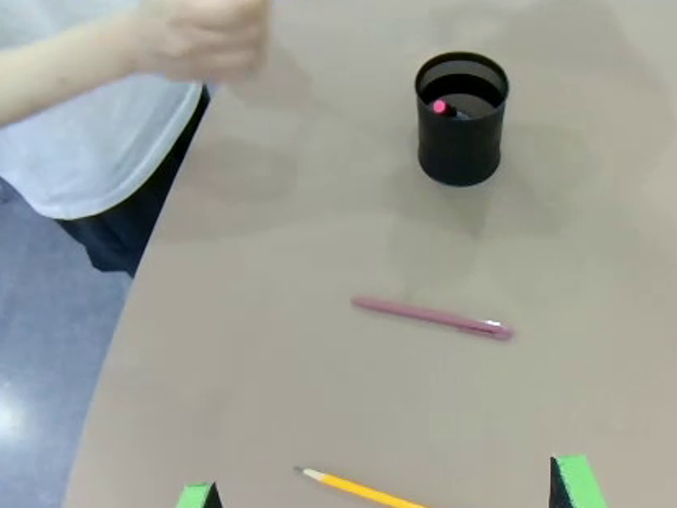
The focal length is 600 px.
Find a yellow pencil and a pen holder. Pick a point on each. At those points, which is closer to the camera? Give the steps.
Yellow pencil: pixel (334, 480), depth ~ 46.5 cm
Pen holder: pixel (462, 89), depth ~ 52.1 cm
Depths: 46.5 < 52.1
Answer: yellow pencil
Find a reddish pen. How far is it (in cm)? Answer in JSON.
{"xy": [495, 331], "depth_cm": 50.3}
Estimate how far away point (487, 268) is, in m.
0.527
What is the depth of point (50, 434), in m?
1.503
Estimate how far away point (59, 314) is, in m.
1.641
